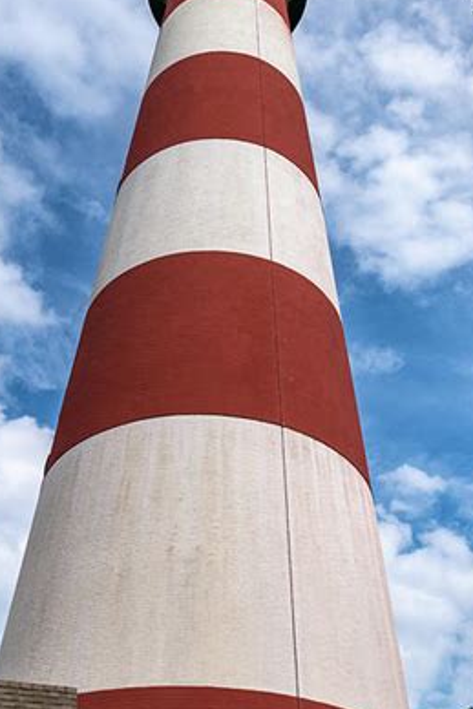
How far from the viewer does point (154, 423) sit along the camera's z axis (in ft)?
28.3

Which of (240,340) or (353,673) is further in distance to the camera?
(240,340)

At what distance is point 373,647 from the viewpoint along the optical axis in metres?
8.08

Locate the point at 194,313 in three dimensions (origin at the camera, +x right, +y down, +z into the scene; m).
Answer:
(-0.43, -0.43, 9.32)

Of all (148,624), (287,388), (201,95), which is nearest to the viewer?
(148,624)

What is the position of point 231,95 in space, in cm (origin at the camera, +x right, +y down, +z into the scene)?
(-7, -332, 1154)

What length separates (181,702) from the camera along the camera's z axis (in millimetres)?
7049

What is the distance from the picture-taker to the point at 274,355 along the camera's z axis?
9.21 m

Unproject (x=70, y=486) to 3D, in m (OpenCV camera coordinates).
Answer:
(-1.57, 1.24, 8.76)

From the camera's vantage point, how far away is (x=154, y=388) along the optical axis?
886 cm

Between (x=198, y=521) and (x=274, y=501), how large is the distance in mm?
743

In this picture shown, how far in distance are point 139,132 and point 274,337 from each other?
4248mm

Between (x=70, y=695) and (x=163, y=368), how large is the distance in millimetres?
3087

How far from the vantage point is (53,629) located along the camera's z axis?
7823mm

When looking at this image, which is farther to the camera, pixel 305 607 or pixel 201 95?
pixel 201 95

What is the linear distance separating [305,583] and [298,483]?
97 cm

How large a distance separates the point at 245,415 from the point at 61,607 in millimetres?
2339

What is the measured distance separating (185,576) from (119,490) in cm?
111

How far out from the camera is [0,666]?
8321 millimetres

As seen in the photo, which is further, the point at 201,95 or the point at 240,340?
the point at 201,95

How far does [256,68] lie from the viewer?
1211 cm

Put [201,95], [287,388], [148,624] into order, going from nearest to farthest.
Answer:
[148,624]
[287,388]
[201,95]

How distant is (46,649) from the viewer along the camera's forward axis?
778cm
